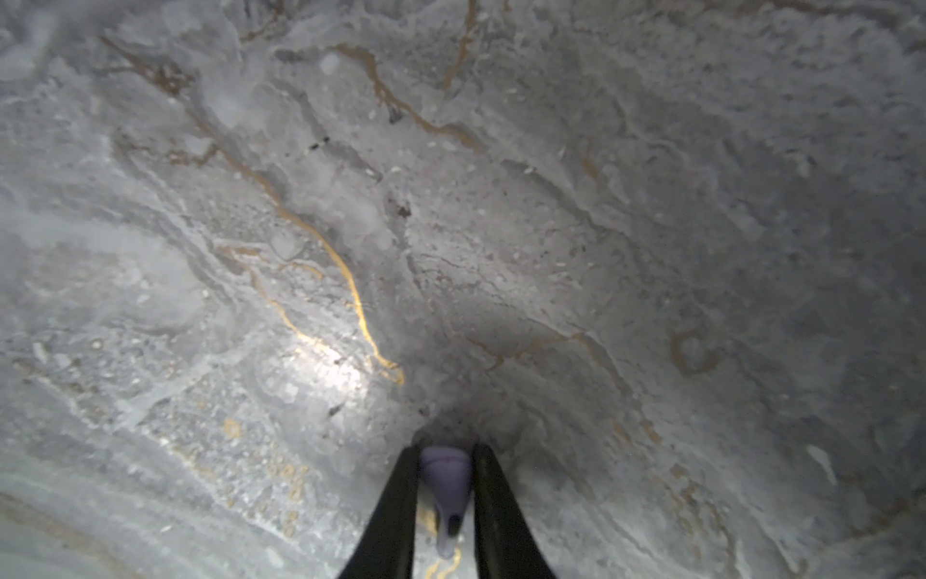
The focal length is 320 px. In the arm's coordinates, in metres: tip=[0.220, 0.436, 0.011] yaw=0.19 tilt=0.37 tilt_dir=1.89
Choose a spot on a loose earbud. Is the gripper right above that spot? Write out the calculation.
Loose earbud: pixel (446, 481)
Spot straight below the gripper: (442, 465)
Gap right in the image: about 0.002 m
Gap up in the image: about 0.000 m
Image right, in the arm's axes = (cos(yaw), sin(yaw)) = (cos(0.19), sin(0.19)) = (0.982, 0.189)
Image up, in the arm's axes = (-sin(yaw), cos(yaw)) = (-0.189, 0.982)
Move = gap right * image right + gap up * image up = 0.002 * (0.982, 0.189) + 0.000 * (-0.189, 0.982) = (0.002, 0.000) m
Goal = tip + move = (0.220, 0.436) + (0.002, 0.000) = (0.222, 0.436) m
Distance to move = sqrt(0.002^2 + 0.000^2) = 0.002 m
Lined up (within 0.02 m)? 0.002 < 0.02, so yes
